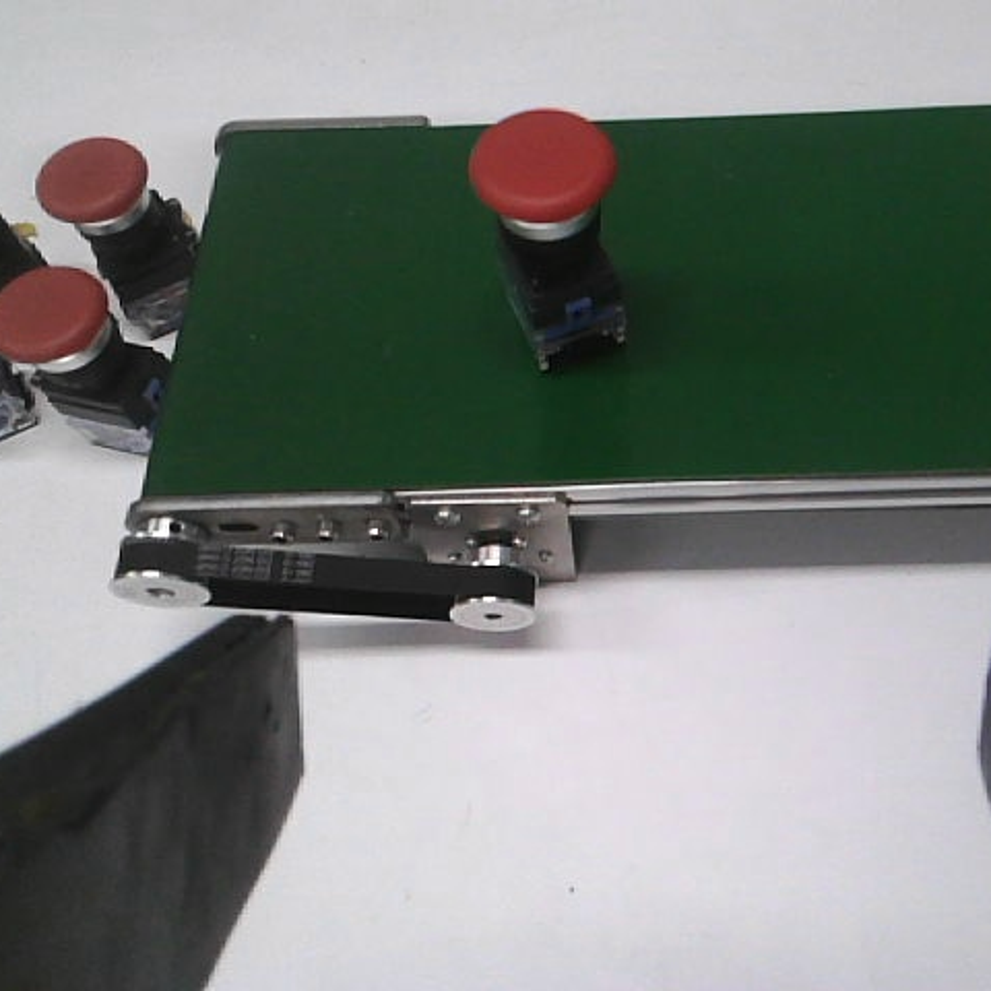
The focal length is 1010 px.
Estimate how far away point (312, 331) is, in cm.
33.4
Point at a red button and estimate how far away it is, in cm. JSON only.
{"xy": [544, 166], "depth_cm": 26.3}
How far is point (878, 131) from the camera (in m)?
0.369
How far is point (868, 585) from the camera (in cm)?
36.5
